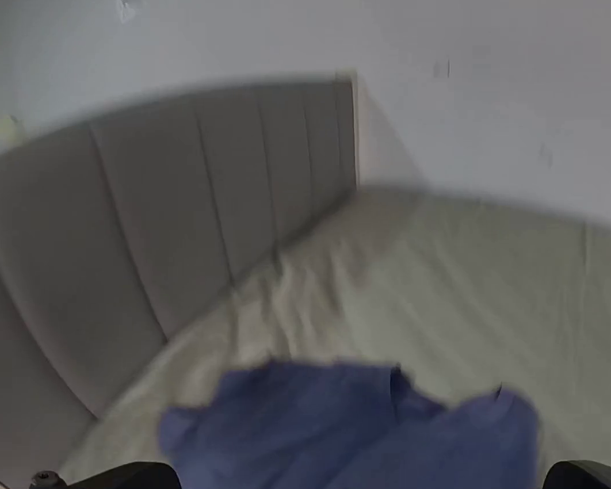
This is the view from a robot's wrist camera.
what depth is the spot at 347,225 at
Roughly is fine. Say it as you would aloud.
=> Seventy-six centimetres.
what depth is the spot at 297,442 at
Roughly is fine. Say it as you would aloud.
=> Twenty-eight centimetres.
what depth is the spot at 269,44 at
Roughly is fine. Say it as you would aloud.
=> One hundred two centimetres.
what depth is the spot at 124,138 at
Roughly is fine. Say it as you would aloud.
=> Thirty-six centimetres.
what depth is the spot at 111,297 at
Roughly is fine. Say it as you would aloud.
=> Thirty-seven centimetres.
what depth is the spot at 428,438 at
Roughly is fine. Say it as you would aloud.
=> Twenty-five centimetres.
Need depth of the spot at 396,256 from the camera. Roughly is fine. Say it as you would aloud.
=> Sixty centimetres.
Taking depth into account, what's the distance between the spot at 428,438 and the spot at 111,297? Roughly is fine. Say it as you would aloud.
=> Forty centimetres.
